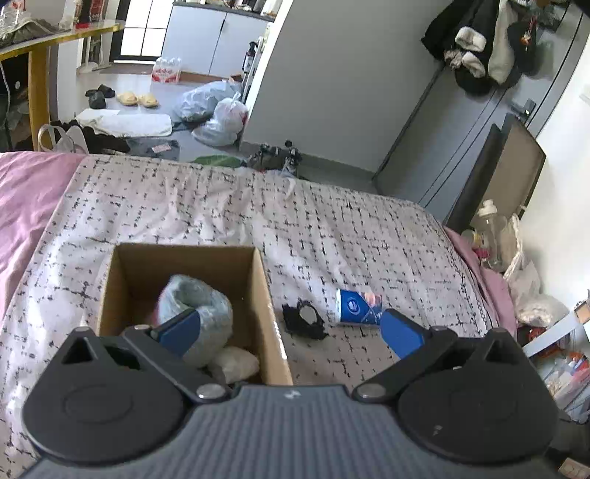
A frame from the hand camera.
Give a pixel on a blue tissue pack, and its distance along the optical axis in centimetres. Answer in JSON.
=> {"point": [357, 308], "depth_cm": 38.4}
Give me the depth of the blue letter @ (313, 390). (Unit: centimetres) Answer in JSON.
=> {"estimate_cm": null}
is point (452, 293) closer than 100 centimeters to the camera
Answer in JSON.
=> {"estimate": true}
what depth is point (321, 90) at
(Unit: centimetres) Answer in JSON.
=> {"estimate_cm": 131.0}
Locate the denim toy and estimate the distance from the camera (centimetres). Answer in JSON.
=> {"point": null, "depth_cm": null}
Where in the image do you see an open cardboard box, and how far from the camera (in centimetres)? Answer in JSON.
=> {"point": [266, 295], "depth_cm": 25.4}
